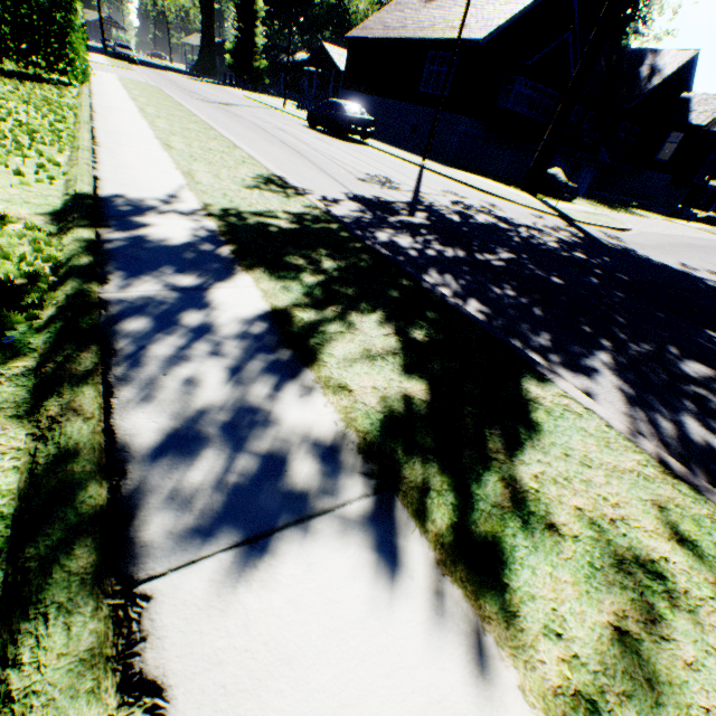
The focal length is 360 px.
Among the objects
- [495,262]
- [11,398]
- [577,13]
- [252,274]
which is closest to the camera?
[11,398]

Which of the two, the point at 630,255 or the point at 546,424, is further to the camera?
the point at 630,255

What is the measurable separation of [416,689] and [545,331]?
3.83 metres

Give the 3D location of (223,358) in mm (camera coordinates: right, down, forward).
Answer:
(-894, 4, 2373)

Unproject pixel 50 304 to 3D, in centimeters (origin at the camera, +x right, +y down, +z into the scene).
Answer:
(-219, -38, 256)

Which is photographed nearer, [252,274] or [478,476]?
[478,476]

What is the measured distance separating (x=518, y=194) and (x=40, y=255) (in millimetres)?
16449

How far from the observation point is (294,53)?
58969 millimetres

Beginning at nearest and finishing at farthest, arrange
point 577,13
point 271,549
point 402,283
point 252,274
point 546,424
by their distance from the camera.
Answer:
1. point 271,549
2. point 546,424
3. point 252,274
4. point 402,283
5. point 577,13

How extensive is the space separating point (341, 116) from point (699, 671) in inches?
882

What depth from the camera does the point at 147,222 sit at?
3.98 metres

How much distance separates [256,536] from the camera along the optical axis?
1.50 meters

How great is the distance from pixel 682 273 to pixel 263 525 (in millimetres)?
11515

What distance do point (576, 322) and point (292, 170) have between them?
7.50m

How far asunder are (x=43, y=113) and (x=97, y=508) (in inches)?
411

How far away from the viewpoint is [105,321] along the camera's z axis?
2.42 metres

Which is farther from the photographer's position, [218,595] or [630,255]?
[630,255]

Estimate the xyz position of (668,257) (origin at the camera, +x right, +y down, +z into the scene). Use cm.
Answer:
(897, -289, 1034)

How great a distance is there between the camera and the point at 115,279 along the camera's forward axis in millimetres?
2883

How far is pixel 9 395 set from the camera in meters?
1.91

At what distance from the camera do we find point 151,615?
1212mm

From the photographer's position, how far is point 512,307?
4.58 m

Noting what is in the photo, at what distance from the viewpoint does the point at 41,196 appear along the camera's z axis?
4.18 metres
